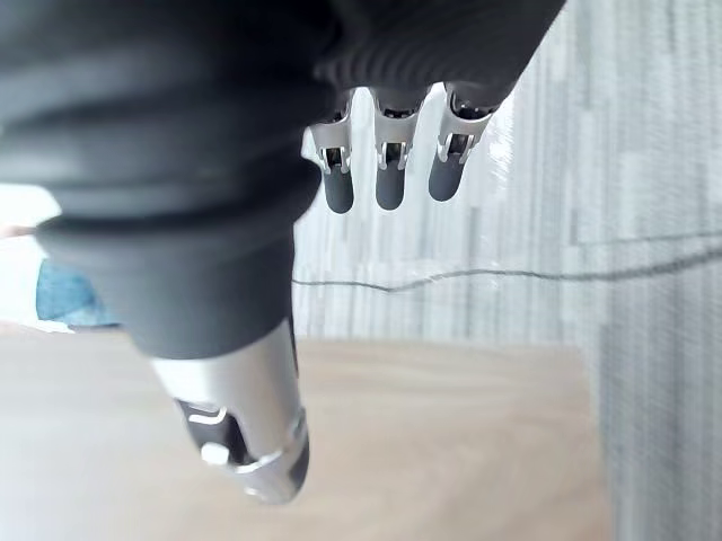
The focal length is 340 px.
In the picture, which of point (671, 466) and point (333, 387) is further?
point (671, 466)

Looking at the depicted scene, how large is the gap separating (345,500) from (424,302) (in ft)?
2.05

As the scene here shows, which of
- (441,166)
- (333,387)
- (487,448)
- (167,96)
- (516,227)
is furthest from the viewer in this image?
(516,227)

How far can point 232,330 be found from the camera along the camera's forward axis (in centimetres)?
5.9

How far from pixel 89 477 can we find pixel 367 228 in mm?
936

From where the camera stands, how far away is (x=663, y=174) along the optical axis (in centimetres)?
51.7

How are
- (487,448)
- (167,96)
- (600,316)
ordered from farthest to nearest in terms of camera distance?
(600,316), (487,448), (167,96)

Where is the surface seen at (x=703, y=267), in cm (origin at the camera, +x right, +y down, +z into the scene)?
(49.3, -2.0, 47.3)

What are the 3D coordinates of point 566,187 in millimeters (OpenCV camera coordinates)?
(392, -171, 621)

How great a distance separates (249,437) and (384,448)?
26.3 cm

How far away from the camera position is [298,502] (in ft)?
0.81

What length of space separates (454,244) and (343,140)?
703 millimetres

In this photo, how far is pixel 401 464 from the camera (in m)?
0.31

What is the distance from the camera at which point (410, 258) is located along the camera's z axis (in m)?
0.91

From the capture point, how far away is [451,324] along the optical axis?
78.7 centimetres

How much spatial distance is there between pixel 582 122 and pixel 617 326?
0.36m

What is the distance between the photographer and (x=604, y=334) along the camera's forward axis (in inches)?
21.96

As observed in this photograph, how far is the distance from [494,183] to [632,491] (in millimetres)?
584

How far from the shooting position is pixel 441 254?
2.715 feet

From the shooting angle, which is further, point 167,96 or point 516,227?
point 516,227

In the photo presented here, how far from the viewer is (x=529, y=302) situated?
0.65 m

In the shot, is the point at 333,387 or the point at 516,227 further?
the point at 516,227

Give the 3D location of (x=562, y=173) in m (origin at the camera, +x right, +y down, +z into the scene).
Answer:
(0.388, -0.200, 0.629)
